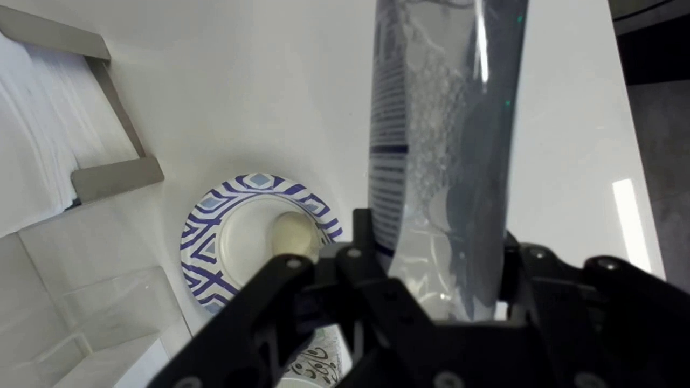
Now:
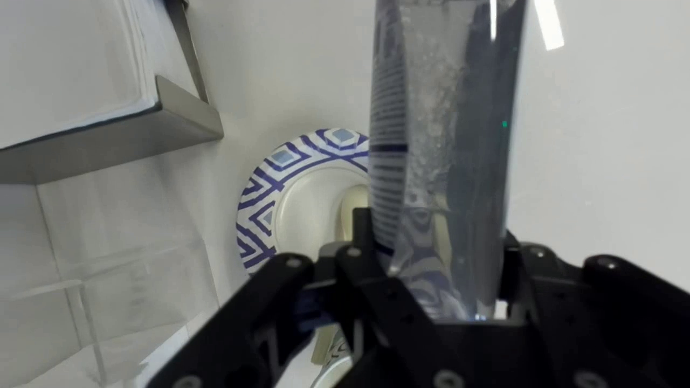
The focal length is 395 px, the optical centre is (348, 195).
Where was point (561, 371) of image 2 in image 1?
on the gripper
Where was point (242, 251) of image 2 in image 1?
[189, 283]
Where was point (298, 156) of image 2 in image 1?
[225, 199]
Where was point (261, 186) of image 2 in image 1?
[196, 229]
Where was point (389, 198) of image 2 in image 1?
moved
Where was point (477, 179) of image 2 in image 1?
moved
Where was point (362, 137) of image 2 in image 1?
[277, 179]
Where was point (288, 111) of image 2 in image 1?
[217, 152]
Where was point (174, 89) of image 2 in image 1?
[94, 174]
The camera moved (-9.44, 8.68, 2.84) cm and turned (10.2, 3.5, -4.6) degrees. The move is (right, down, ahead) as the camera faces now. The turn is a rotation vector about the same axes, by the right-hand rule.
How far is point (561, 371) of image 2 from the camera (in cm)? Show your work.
Same point in image 1: it moves with the camera, so can't triangulate
Depth by eye ≈ 7.1 cm
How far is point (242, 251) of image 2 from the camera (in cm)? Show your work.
Same point in image 1: (189, 283)
Lens distortion: small
Corrected for the turn = (189, 283) rotated by (-10.2, -3.5, 4.6) degrees = (140, 349)
Parallax in x = 140 - 242 = -102 px
Pixels from centre = 140 - 348 = -208 px
Depth = (focal length · move right - pixels from centre · move ahead) / parallax = (395 · (-9.44) - (-208) · 2.84) / (-102) = (-3728.8 - (-590.72)) / (-102) = -3138.08 / (-102) = 30.8 cm
